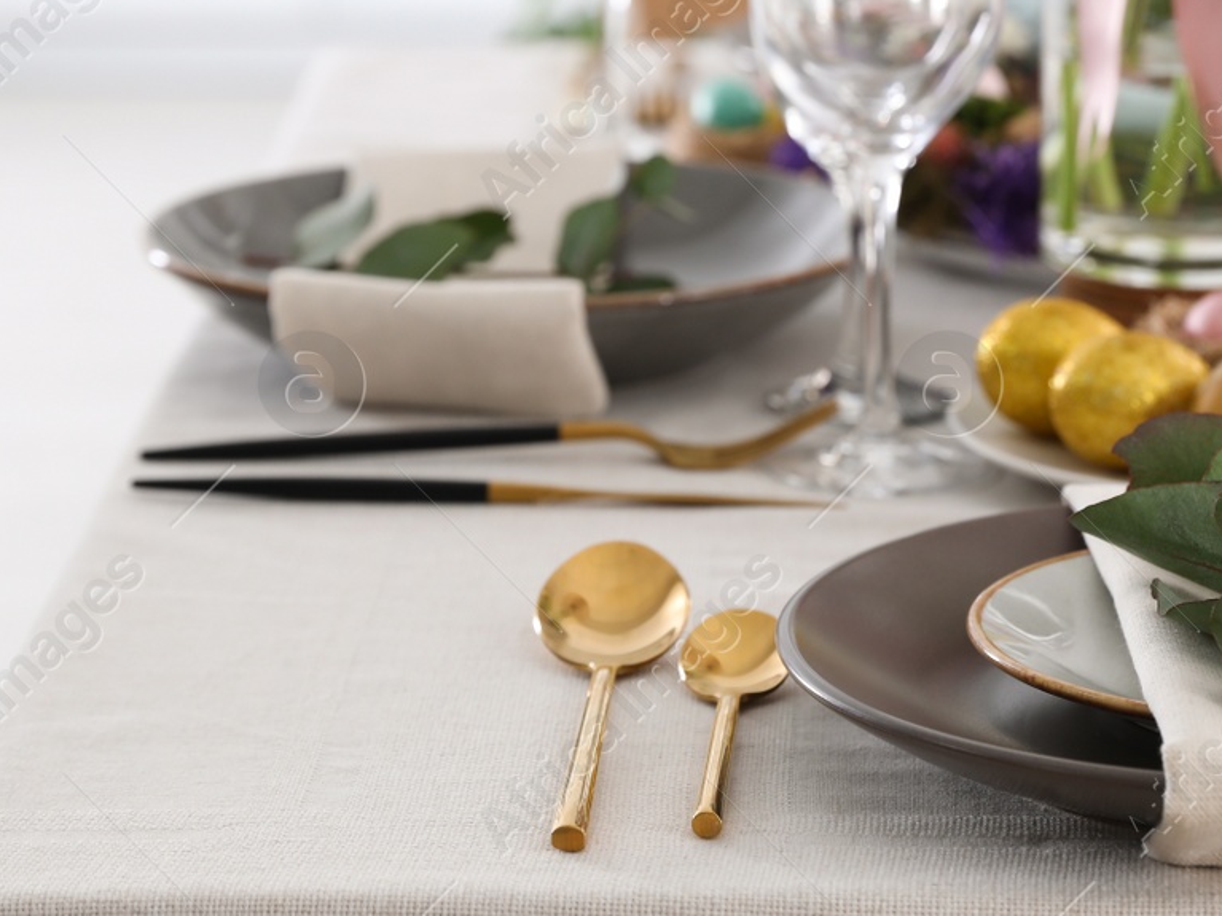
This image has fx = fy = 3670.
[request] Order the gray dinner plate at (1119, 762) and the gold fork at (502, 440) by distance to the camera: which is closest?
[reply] Going with the gray dinner plate.
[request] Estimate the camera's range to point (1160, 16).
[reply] I'd say 122.9 cm.
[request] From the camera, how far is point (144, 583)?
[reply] 101.2 cm from the camera.
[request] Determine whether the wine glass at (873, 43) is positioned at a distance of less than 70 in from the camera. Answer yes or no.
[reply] Yes
